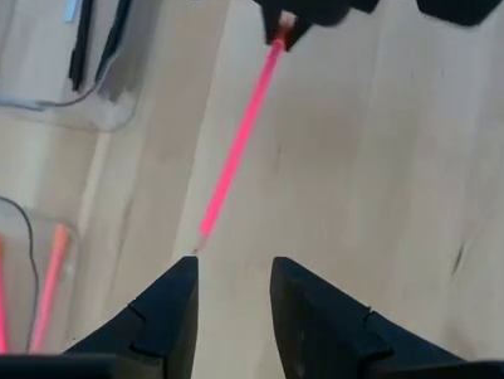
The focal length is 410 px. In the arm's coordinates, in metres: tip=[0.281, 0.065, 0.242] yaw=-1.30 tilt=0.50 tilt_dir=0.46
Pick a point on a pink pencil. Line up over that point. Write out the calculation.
Pink pencil: at (278, 45)
Going straight down, the gripper lands at: (242, 272)
Offset right in the image: about 0.029 m
Offset up in the image: about 0.161 m
Image right, in the arm's axes = (cos(yaw), sin(yaw)) = (cos(-1.30), sin(-1.30)) = (0.267, -0.964)
Image up, in the arm's axes = (-sin(yaw), cos(yaw)) = (0.964, 0.267)
Move = offset right * image right + offset up * image up = 0.029 * (0.267, -0.964) + 0.161 * (0.964, 0.267) = (0.163, 0.015) m
New position = tip + move = (0.281, 0.065) + (0.163, 0.015) = (0.444, 0.080) m
Distance to move = sqrt(0.163^2 + 0.015^2) = 0.164 m
Lined up before the move (within 0.02 m)? 0.164 >= 0.02, so no
